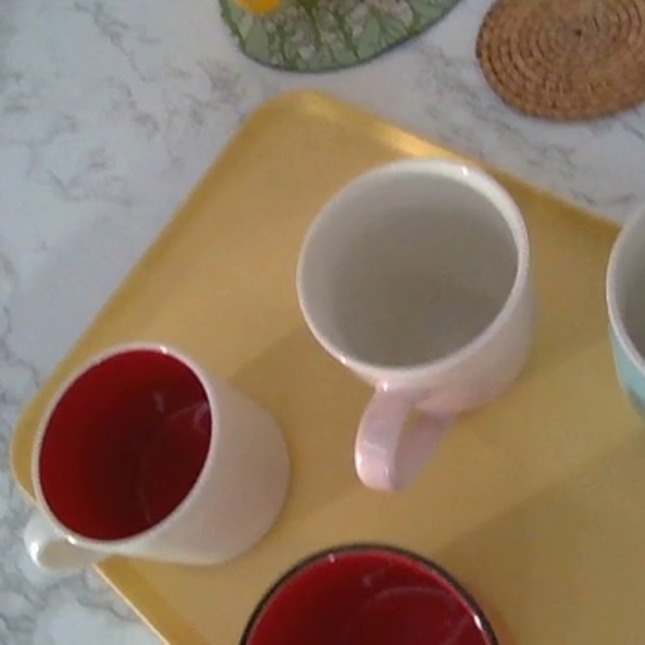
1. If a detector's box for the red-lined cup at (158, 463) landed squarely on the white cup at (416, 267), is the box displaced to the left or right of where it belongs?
right
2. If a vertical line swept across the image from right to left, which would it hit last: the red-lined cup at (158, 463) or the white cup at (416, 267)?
the red-lined cup
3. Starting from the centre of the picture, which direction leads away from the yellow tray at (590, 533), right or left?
left
